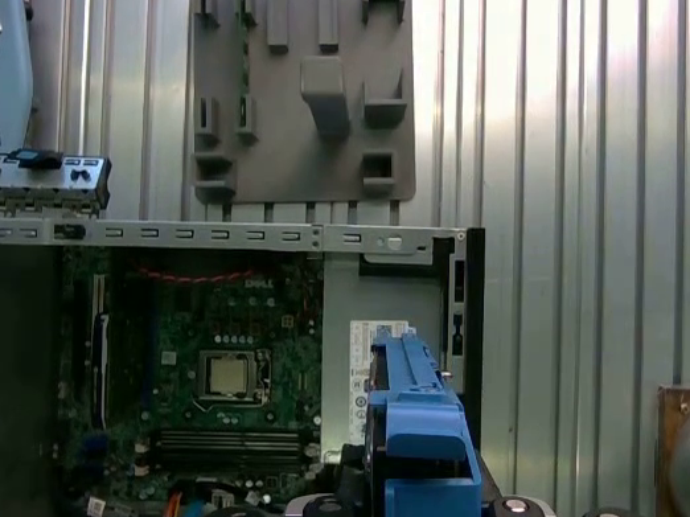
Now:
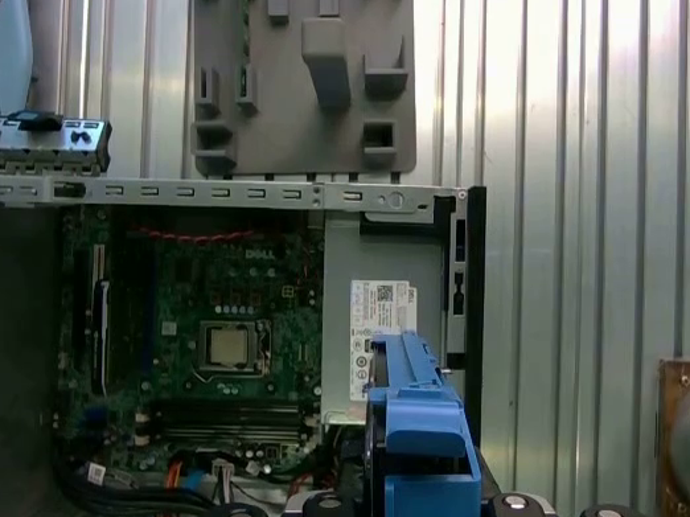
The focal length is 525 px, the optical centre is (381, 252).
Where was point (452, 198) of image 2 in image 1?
[451, 240]
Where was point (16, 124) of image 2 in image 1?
[16, 162]
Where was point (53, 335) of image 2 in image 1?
[53, 365]
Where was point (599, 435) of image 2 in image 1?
[598, 462]
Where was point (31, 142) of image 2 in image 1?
[30, 180]
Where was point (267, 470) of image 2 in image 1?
[267, 499]
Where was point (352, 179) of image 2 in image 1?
[351, 207]
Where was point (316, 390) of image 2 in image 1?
[316, 419]
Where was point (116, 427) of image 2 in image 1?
[116, 457]
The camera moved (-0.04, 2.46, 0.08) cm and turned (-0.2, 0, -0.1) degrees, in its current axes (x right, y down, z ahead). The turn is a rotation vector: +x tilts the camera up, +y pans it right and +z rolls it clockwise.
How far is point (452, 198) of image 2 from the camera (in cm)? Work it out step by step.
In image 1: (451, 240)
Lens distortion: small
With the camera's turn undone = (451, 240) rotated by (0.2, 0, 0.1) degrees = (451, 238)
Disparity in y = 238 - 198 = 40 px
Pixels from centre = 238 - 252 = -14 px
Depth = (focal length × move down - pixels from centre × move ahead) / disparity = (525 × 2.46 - (-14) × 0.08) / 40 = (1291.5 - (-1.12)) / 40 = 1292.62 / 40 = 32.3 cm
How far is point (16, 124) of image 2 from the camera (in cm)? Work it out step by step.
In image 1: (16, 162)
Lens distortion: small
With the camera's turn undone = (16, 162) rotated by (0.2, 0, 0.1) degrees = (16, 159)
Disparity in y = 159 - 124 = 35 px
Pixels from centre = 159 - 252 = -93 px
Depth = (focal length × move down - pixels from centre × move ahead) / disparity = (525 × 2.46 - (-93) × 0.08) / 35 = (1291.5 - (-7.44)) / 35 = 1298.94 / 35 = 37.1 cm
